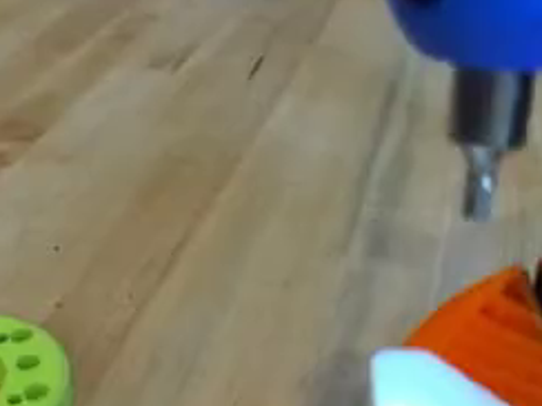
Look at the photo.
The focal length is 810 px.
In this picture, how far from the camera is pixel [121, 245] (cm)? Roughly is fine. ~47cm
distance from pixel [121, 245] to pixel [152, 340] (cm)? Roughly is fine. ~8cm
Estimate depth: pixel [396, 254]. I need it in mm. ~468mm
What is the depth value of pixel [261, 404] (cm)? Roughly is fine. ~37cm
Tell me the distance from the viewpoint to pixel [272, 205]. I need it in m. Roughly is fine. ~0.51m
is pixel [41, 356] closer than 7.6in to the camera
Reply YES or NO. NO
